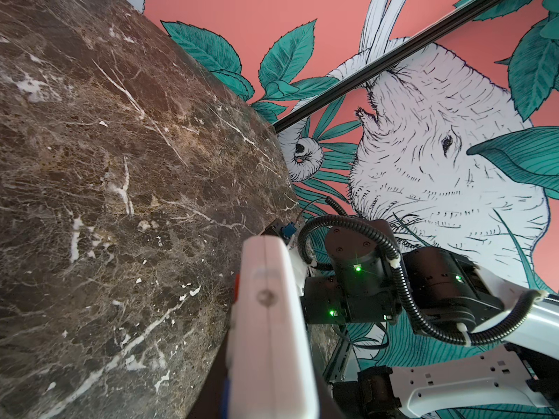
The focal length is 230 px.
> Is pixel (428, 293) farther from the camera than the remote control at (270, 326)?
Yes
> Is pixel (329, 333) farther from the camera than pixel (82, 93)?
Yes
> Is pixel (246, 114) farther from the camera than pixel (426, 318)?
Yes
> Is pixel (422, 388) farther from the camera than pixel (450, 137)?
No
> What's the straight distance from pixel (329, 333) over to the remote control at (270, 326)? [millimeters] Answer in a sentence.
From pixel (329, 333) to the remote control at (270, 326) it is 688 mm.
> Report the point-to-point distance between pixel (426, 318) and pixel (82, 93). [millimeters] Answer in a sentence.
distance from pixel (426, 318) to pixel (82, 93) is roughly 438 mm
